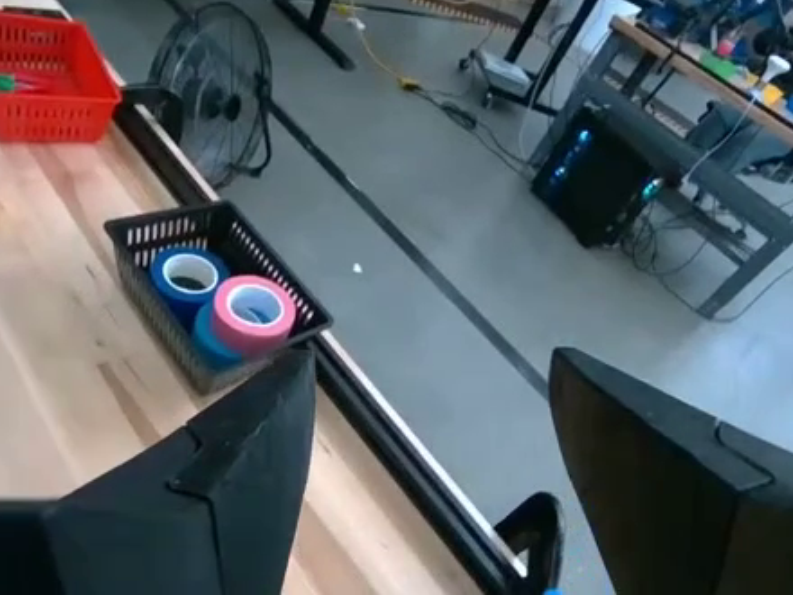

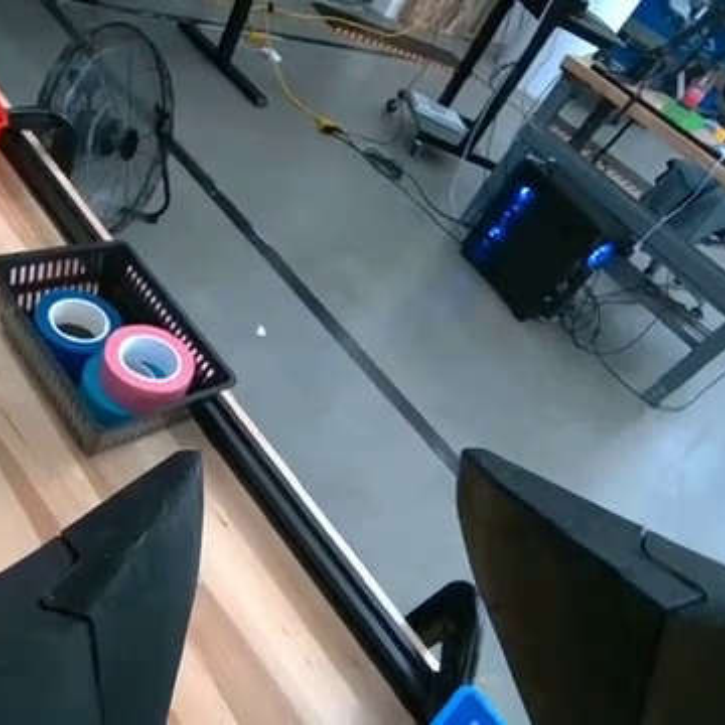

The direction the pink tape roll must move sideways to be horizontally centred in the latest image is right.
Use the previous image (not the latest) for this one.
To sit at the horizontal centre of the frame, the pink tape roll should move right.
